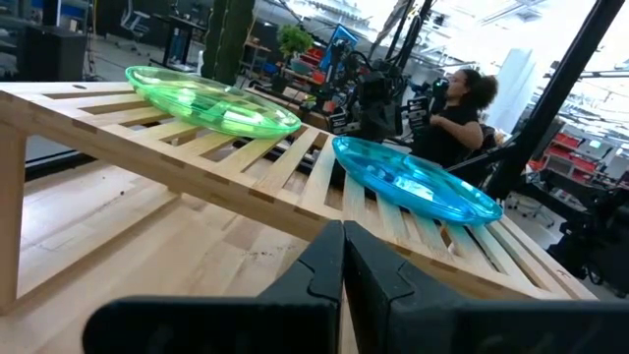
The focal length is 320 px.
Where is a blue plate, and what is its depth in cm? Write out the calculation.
Location: (407, 190)
Endpoints: (334, 149), (496, 219)
Apparent size = sqrt((496 - 334)^2 + (219 - 149)^2) = 176 px
Real size ≈ 14.3 cm
Distance = focal length * real size / apparent size = 320 * 14.3 / 176 = 26.0 cm
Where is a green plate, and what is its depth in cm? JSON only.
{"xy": [267, 121], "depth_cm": 28.9}
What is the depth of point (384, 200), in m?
0.24
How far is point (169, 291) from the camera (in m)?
0.31
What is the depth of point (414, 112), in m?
0.61
